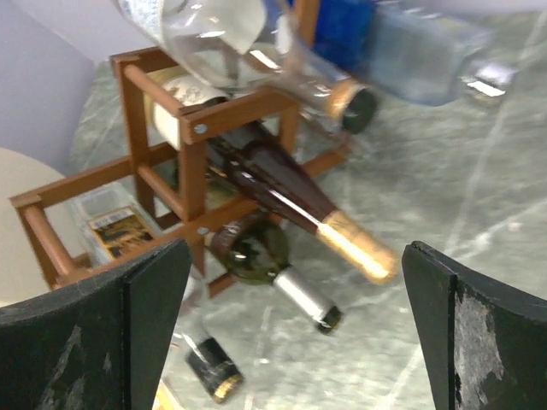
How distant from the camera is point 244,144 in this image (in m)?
0.324

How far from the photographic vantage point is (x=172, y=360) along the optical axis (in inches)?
19.89

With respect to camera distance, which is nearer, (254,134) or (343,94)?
(343,94)

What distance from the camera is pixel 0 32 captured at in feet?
2.219

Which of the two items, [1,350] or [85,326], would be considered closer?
[1,350]

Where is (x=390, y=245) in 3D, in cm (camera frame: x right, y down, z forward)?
(13.1, 4.5, 40.5)

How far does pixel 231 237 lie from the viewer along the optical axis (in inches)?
14.65

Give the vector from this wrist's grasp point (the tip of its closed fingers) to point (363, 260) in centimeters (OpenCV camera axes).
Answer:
(5.8, 2.3, 12.2)

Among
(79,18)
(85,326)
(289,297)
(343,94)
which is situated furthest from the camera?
(79,18)

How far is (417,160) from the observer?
414mm

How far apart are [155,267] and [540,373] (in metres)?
0.105

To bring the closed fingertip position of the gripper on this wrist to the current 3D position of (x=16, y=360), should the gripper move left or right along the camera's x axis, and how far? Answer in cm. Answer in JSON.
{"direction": "left", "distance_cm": 5.3}

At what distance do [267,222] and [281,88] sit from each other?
0.497 ft

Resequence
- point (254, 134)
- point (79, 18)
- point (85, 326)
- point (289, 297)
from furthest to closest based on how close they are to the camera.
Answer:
point (79, 18)
point (289, 297)
point (254, 134)
point (85, 326)

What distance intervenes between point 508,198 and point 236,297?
33.9 centimetres

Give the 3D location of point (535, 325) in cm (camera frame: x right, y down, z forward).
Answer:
(4.5, 2.1, 5.9)

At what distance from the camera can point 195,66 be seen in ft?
0.978

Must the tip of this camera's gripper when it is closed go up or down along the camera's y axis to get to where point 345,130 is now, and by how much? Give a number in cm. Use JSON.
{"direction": "up", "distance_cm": 6.6}

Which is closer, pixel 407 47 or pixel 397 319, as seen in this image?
pixel 407 47

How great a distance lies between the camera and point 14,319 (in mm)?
76

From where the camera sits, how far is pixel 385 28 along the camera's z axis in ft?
0.934

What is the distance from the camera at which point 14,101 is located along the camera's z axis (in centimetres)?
70.3

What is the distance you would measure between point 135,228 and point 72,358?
0.307 meters

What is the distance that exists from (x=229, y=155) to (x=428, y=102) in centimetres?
17.0

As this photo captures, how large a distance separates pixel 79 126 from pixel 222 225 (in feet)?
1.737

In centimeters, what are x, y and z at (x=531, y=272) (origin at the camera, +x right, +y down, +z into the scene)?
(24.7, 6.5, 33.2)

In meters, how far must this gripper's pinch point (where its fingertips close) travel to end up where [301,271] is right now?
0.309
